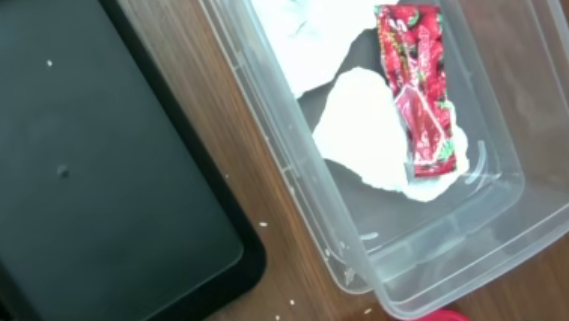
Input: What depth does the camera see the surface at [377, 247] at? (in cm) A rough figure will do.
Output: 40
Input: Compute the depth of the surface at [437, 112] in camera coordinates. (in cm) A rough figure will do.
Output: 38
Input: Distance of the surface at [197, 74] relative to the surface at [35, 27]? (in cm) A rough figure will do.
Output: 11
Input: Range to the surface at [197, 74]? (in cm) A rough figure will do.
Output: 36
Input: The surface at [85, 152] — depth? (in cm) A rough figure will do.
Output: 34
